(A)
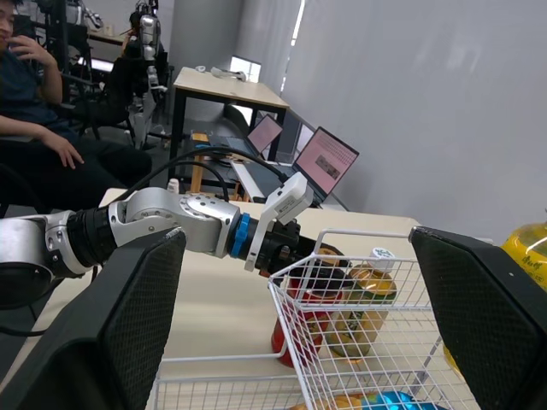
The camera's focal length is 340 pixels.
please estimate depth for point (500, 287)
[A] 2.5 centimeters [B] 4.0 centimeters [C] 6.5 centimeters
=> [C]
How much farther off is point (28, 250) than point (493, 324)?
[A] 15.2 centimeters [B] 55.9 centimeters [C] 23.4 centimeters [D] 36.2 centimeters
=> [C]
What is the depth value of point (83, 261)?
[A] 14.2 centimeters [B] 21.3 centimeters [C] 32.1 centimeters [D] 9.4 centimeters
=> [C]
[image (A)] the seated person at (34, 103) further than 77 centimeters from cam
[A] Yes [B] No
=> [A]
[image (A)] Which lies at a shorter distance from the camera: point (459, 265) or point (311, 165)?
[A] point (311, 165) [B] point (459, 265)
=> [B]
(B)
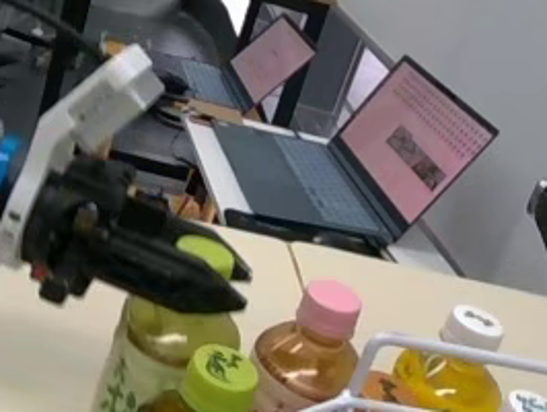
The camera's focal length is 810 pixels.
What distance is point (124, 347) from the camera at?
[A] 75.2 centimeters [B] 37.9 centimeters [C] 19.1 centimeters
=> [B]
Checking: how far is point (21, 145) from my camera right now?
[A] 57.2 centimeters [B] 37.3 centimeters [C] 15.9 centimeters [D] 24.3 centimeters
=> [B]
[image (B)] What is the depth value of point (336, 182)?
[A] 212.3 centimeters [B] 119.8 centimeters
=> [B]
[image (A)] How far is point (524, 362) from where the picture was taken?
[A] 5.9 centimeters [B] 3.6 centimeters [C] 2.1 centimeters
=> [A]
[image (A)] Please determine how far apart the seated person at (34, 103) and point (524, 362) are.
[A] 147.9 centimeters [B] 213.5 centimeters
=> [A]
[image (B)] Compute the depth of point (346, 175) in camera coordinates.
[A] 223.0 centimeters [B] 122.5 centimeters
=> [B]
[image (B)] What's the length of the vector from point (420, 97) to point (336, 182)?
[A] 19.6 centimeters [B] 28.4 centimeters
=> [A]
